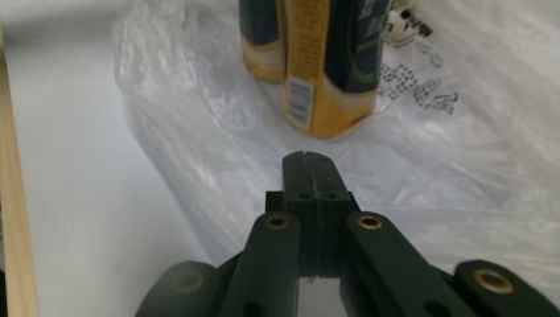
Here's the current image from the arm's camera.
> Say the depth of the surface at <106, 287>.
Looks like 13.8 cm.
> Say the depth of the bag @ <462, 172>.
Looks like 16.3 cm.
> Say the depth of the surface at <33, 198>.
Looks like 17.3 cm.
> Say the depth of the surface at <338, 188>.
Looks like 8.4 cm.
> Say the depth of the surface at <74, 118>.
Looks like 21.2 cm.
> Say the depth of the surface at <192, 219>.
Looks like 15.6 cm.
